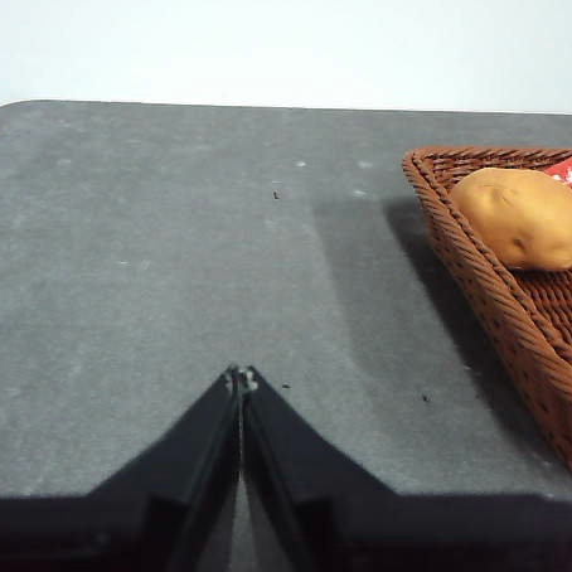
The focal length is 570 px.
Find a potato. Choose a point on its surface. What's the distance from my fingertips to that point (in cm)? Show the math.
Where the fingertips would meet: at (241, 385), depth ≈ 13.3 cm
Potato: at (527, 216), depth ≈ 35.0 cm
Forward = object depth − fingertip depth = 35.0 − 13.3 = 21.7 cm
Right of the fingertips ≈ 17.4 cm
Down from the fingertips ≈ -6.0 cm
Total distance = √(forward² + right² + down²) = √(21.7² + 17.4² + (-6.0)²) = 28.5 cm
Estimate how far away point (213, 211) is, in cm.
48.3
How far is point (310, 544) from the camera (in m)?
0.065
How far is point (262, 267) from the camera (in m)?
0.409
